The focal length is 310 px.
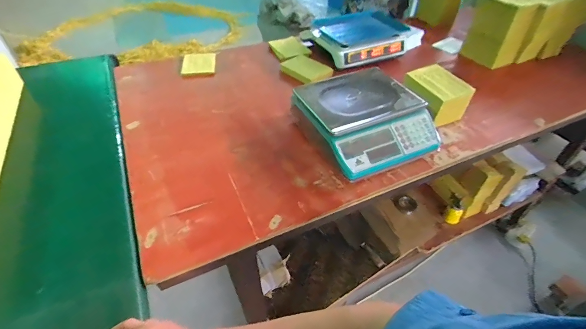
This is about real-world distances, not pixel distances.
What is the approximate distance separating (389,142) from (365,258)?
59.5 cm

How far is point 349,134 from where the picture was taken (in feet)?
2.517

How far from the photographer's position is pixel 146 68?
1101 mm

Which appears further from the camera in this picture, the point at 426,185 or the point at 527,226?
the point at 527,226

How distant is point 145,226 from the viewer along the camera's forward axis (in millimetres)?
661

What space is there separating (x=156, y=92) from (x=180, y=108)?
0.344 feet

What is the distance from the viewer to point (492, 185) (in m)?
1.317

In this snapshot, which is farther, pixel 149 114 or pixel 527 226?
pixel 527 226

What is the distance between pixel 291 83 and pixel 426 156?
1.793ft

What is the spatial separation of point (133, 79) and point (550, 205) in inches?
82.61

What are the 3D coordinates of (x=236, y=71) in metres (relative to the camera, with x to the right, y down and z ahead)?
(-0.205, -0.336, 1.125)

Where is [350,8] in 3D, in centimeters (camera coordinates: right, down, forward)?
(27.8, -75.2, 150.5)

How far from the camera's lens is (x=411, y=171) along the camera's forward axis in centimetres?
78.7

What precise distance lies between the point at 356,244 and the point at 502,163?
70.1 cm

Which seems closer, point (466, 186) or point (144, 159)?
point (144, 159)

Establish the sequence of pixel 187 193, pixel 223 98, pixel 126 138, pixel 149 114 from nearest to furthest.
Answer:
pixel 187 193, pixel 126 138, pixel 149 114, pixel 223 98

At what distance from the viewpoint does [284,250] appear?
1157mm

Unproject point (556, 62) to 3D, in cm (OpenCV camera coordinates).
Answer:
(90.7, -35.2, 107.8)

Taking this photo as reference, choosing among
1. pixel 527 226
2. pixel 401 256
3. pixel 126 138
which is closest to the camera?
pixel 126 138

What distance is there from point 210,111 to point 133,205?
16.06 inches

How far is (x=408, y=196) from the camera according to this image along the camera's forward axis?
3.948 feet

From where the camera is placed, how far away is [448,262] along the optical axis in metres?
1.763

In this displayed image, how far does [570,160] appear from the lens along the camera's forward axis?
194.8cm
